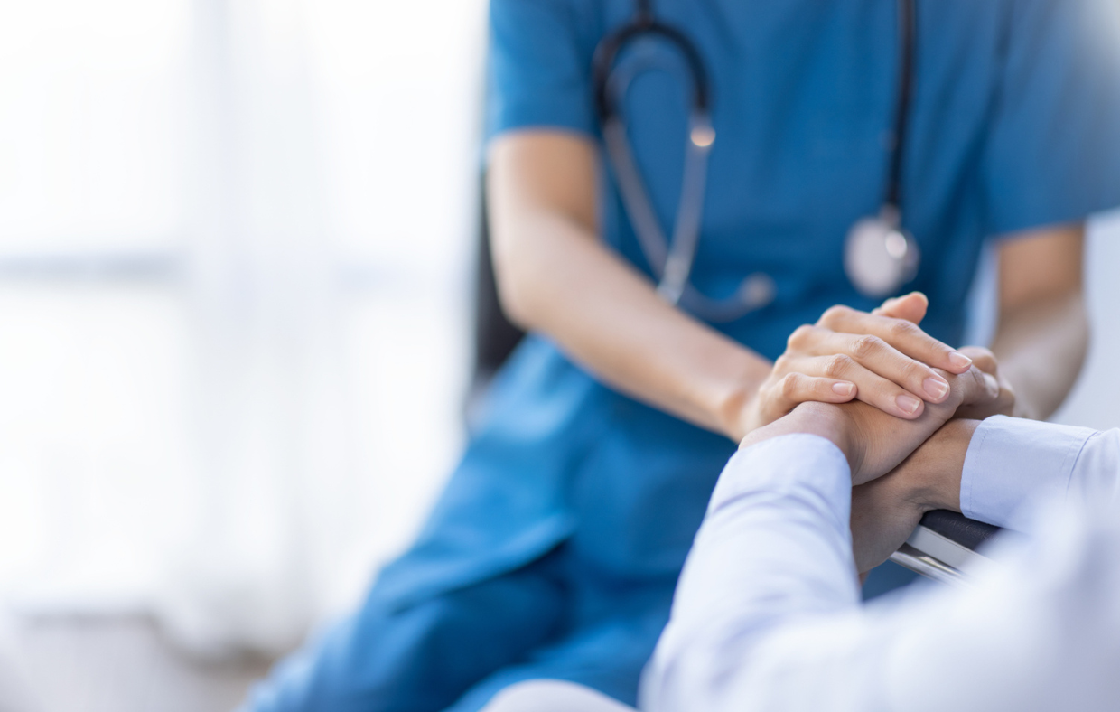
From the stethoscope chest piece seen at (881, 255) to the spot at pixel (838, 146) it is 10 cm.
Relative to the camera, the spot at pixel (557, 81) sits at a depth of 96 cm.
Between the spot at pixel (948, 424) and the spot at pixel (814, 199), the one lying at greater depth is the spot at pixel (814, 199).
